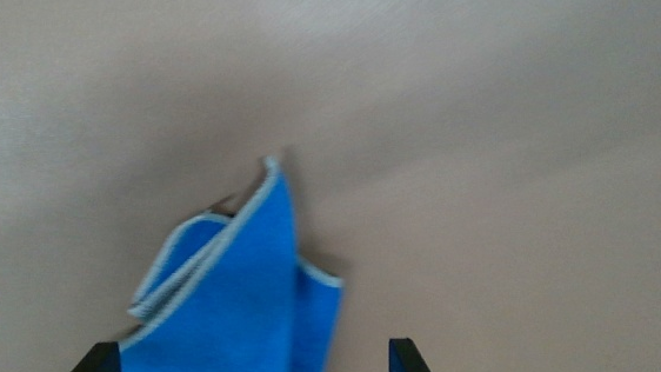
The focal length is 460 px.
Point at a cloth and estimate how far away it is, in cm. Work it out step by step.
Position in the image: (222, 361)
Endpoints: (135, 296), (329, 338)
Size in pixels = √((329 - 135)² + (338 - 296)²) = 198 px
Physical size ≈ 12.3 cm
Distance from the camera = focal length × physical size / size in pixels = 460 × 12.3 / 198 = 28.6 cm
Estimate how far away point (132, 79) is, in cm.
24.2
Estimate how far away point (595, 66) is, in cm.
24.3
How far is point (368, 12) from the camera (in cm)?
23.3
